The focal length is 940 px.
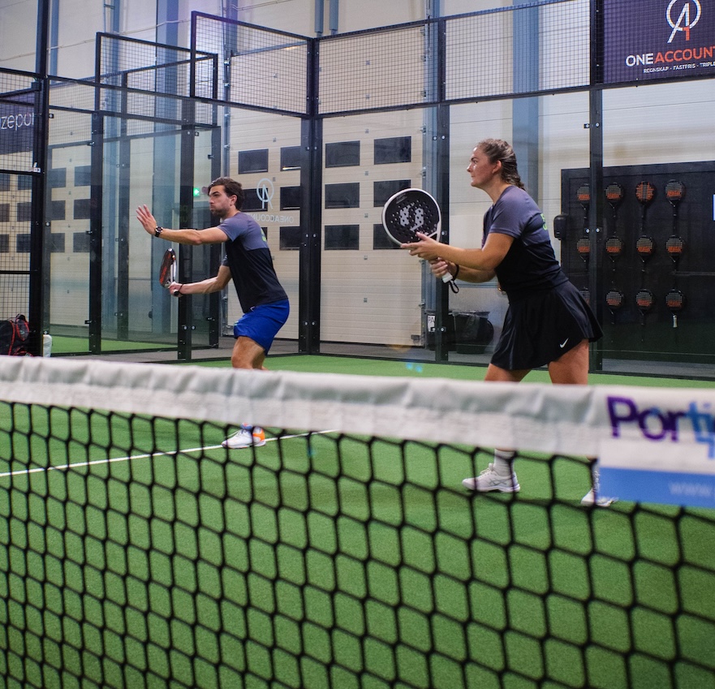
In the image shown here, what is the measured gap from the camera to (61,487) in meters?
4.50

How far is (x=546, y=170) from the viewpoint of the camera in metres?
10.6

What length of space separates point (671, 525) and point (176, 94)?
946 cm

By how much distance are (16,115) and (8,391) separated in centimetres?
754

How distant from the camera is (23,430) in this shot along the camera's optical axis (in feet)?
21.0

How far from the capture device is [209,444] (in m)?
6.02

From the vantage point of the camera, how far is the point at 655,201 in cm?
998

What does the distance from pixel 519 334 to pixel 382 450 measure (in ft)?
5.85

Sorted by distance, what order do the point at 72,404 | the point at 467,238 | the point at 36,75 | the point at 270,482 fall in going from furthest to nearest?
the point at 467,238, the point at 36,75, the point at 270,482, the point at 72,404

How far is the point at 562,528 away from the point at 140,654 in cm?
192

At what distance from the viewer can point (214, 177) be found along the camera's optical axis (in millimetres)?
11500

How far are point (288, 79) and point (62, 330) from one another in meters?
4.17

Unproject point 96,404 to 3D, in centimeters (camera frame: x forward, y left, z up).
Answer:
(208, 58, -13)

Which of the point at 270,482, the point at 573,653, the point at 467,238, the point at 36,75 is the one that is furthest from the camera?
the point at 467,238

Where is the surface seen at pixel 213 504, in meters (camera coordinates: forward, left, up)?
(4.15, 0.64, -0.71)

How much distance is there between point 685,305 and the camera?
9.83 m

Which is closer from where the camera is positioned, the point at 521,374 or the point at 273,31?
the point at 521,374

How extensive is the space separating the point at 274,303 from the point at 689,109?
6.00 metres

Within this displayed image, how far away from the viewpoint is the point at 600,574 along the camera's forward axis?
3.20m

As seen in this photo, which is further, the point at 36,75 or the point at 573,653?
the point at 36,75

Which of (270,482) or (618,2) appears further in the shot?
(618,2)

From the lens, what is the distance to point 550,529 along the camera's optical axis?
174 centimetres

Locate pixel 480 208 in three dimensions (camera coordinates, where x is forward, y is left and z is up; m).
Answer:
(10.94, -1.44, 1.58)
